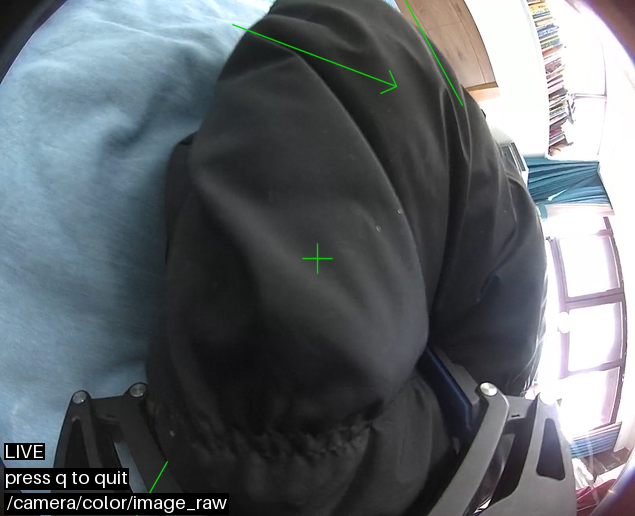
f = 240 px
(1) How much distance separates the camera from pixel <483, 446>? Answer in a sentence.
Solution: The distance between the lens and pixel <483, 446> is 4.0 centimetres.
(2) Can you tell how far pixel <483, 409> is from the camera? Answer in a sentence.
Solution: The range from the camera to pixel <483, 409> is 5.8 centimetres.
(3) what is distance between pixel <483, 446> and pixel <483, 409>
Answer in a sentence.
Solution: The distance separating pixel <483, 446> and pixel <483, 409> is roughly 2.1 centimetres.
